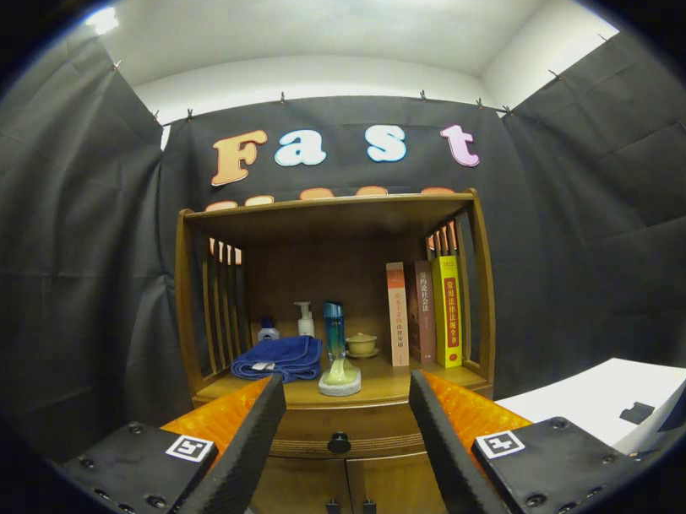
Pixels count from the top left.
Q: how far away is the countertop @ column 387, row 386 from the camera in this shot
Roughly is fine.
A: roughly 52 centimeters
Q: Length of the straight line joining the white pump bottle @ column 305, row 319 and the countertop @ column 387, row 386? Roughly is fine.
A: roughly 40 centimeters
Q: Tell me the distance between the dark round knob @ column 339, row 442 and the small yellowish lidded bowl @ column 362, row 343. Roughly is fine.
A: roughly 41 centimeters
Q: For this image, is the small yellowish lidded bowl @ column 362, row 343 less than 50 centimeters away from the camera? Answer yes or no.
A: no
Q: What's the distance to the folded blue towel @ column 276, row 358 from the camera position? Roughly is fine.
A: roughly 62 centimeters
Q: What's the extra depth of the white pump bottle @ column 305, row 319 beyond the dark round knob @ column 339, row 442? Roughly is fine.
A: roughly 47 centimeters
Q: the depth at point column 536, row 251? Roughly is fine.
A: roughly 128 centimeters
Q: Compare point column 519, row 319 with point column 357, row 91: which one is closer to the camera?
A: point column 519, row 319
